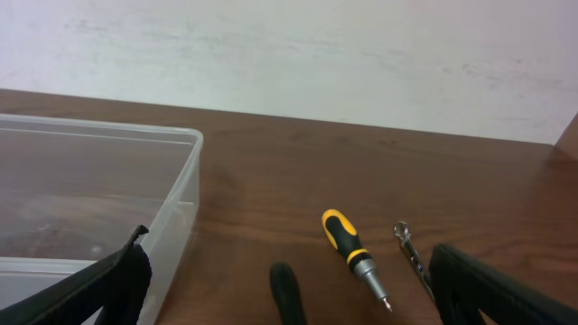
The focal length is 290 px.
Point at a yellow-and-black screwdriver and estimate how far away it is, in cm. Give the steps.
Position in the image: (340, 230)
Edges: (325, 211), (388, 296)
Size in the image = √((388 − 325)² + (296 − 211)²) = 106 px
True size ≈ 10.5 cm
Depth = focal length × true size ÷ size in the image = 290 × 10.5 ÷ 106 = 28.7 cm
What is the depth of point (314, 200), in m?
0.392
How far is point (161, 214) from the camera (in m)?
0.212
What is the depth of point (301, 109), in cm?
59.9
